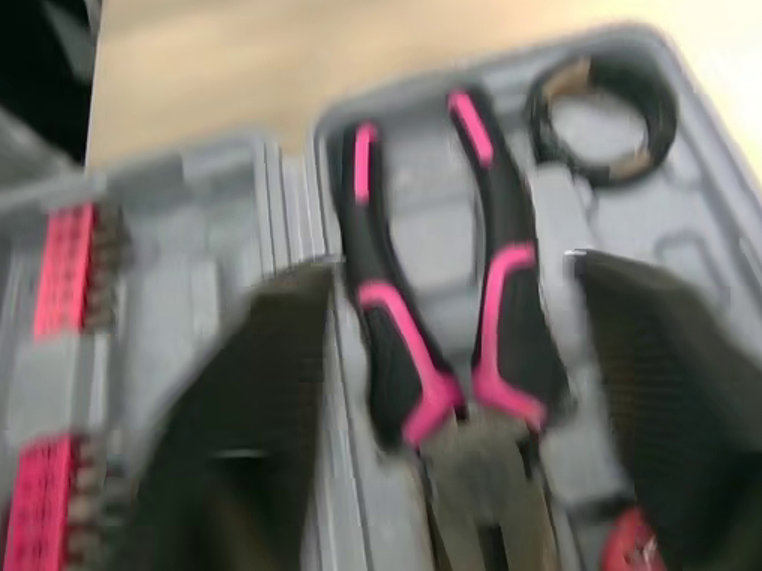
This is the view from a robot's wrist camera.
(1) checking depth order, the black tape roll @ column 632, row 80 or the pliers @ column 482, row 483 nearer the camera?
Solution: the pliers
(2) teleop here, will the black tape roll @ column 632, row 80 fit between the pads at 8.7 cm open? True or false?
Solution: true
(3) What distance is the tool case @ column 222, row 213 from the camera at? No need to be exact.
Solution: 20 cm
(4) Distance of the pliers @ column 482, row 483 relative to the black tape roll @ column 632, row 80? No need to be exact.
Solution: 13 cm
